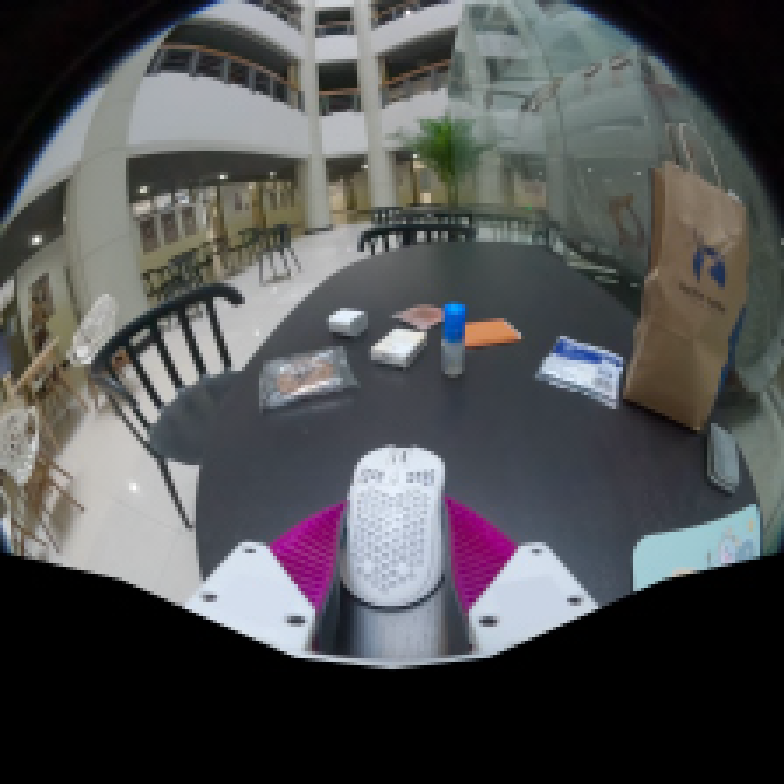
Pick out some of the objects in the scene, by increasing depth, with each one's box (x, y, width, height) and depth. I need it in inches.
1. blue capped bottle: [441, 304, 25, 74], 12.9 in
2. blue white packet: [536, 336, 87, 74], 13.3 in
3. clear plastic food package: [259, 346, 98, 64], 13.6 in
4. small white case: [371, 329, 56, 39], 14.7 in
5. orange packet: [466, 318, 56, 28], 16.8 in
6. small white case: [329, 308, 39, 28], 17.2 in
7. black chair: [91, 284, 154, 244], 28.8 in
8. green potted plant: [388, 116, 102, 90], 128.5 in

